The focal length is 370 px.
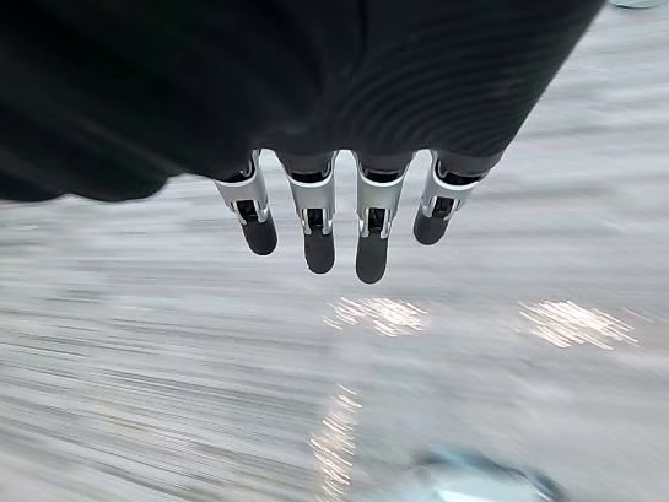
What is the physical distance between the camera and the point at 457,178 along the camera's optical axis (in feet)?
0.491

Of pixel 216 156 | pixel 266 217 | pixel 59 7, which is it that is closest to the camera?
pixel 59 7

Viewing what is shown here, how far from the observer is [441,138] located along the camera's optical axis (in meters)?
0.068

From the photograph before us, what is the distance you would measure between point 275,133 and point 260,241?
0.104 m

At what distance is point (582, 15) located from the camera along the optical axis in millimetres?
50

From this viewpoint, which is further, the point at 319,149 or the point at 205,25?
the point at 319,149

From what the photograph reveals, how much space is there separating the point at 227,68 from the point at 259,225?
4.08 inches

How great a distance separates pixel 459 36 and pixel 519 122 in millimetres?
28

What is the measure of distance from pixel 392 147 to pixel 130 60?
1.65 inches

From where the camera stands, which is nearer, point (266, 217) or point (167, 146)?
point (167, 146)

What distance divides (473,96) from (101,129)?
0.172 feet

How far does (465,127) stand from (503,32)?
0.018 metres

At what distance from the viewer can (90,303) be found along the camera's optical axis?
1010 millimetres

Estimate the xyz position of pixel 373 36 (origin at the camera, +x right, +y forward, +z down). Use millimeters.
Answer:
(5, 49, -27)

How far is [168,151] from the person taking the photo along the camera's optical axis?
5.5cm

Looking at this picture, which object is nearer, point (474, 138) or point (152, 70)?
point (152, 70)

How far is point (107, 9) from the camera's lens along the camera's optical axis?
39 millimetres

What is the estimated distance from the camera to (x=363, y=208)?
0.151m

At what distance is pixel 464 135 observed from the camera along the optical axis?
6.8 centimetres

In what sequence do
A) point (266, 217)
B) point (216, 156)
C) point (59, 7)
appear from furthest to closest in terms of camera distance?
point (266, 217), point (216, 156), point (59, 7)

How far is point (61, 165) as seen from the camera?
5.3 cm

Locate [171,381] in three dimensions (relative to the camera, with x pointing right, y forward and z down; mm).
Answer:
(-371, 836, 297)

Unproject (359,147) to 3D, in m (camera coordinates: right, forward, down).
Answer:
(0.005, 0.070, -0.019)
